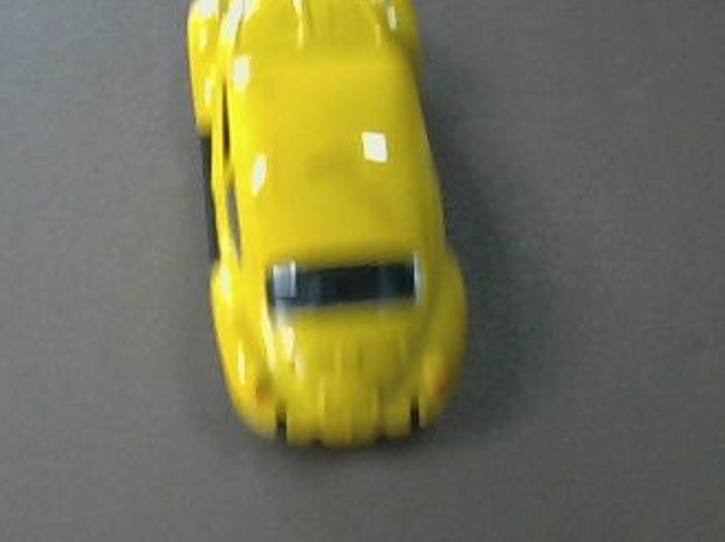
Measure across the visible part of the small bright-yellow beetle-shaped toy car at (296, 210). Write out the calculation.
Physical size: about 4.4 cm
Opposite edges: (210, 218), (438, 197)
Size in the image = sqrt((438 - 210)^2 + (218 - 197)^2) = 229 px
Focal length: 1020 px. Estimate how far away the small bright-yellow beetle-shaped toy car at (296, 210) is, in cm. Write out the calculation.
Depth = focal length * physical size / size in the image = 1020 * 4.4 / 229 = 19.6 cm
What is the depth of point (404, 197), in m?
0.19
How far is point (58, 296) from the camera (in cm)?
21.0
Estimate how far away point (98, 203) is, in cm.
21.8
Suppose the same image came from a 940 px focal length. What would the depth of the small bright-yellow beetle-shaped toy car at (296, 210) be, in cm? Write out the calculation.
Depth = focal length * physical size / size in the image = 940 * 4.4 / 229 = 18.1 cm
